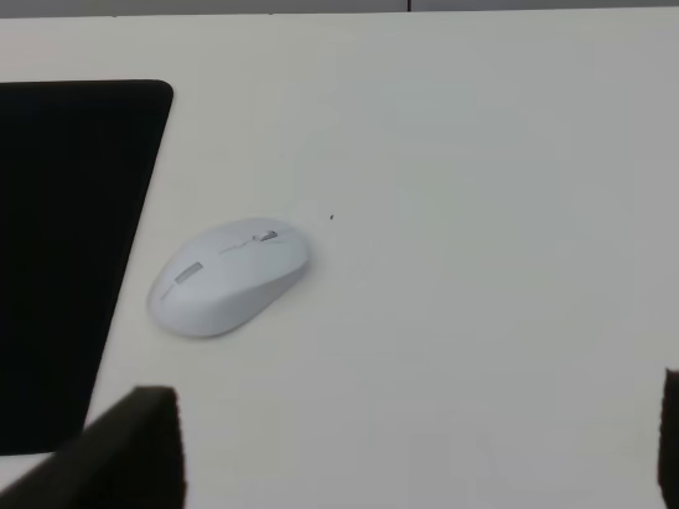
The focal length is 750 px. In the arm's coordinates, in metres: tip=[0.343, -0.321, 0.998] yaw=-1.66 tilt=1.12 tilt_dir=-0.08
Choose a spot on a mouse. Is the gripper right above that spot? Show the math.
Mouse: at (229, 275)
Spot straight below the gripper: below the image
Offset right in the image ≈ -0.096 m
Offset up in the image ≈ 0.219 m
Image right, in the arm's axes = (cos(yaw), sin(yaw)) = (cos(-1.66), sin(-1.66)) = (-0.089, -0.996)
Image up, in the arm's axes = (-sin(yaw), cos(yaw)) = (0.996, -0.089)
Move = offset right × image right + offset up × image up = -0.096 × (-0.089, -0.996) + 0.219 × (0.996, -0.089) = (0.227, 0.076) m
Target = tip + move = (0.343, -0.321) + (0.227, 0.076) = (0.570, -0.245) m
Length of the move = √(0.227² + 0.076²) = 0.239 m
Lined up (within 0.02 m)? 0.239 ≥ 0.02, so no
